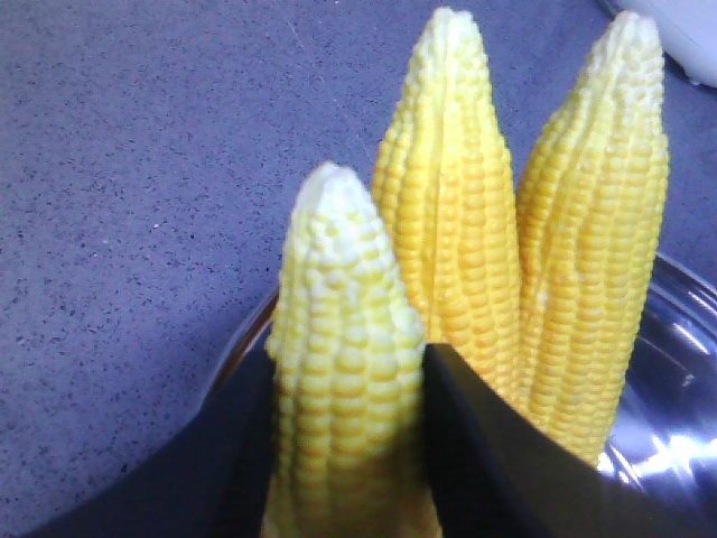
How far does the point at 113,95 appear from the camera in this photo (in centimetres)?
35.7

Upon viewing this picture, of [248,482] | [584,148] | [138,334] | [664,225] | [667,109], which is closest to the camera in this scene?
[248,482]

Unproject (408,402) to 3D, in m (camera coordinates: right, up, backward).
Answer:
(0.012, -0.031, -0.110)

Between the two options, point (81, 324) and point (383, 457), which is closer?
point (383, 457)

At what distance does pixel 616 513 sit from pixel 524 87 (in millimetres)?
504

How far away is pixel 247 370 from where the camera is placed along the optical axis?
104 mm

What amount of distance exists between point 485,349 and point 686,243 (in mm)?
393

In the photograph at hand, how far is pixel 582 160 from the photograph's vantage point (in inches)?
6.35

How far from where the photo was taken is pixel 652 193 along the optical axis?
163mm

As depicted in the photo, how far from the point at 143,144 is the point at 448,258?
0.26m

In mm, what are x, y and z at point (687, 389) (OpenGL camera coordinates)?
(140, -58, -231)

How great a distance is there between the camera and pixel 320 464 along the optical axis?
10.8 cm

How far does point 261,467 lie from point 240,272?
0.22 metres

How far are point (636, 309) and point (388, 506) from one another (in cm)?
10.9

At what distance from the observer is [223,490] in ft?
0.23

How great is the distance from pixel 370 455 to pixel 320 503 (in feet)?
0.04

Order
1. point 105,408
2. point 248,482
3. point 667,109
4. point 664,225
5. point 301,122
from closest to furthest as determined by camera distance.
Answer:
1. point 248,482
2. point 105,408
3. point 301,122
4. point 664,225
5. point 667,109

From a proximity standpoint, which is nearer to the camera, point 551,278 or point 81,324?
point 551,278

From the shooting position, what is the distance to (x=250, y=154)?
0.37 meters

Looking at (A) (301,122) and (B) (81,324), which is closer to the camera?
(B) (81,324)

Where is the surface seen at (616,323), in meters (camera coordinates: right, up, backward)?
(0.083, -0.023, -0.172)

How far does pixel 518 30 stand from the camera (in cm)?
57.2

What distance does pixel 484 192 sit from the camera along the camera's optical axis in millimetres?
145
